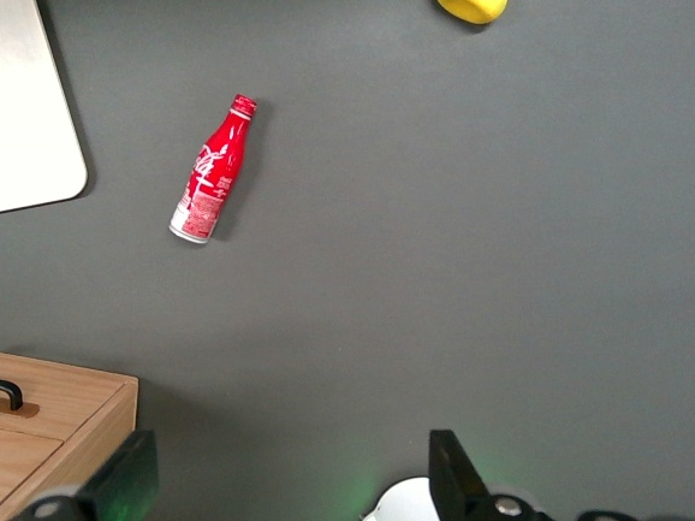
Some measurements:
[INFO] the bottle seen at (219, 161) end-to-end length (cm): 18.4
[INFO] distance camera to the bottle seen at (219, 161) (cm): 55.0
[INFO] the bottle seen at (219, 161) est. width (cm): 5.1
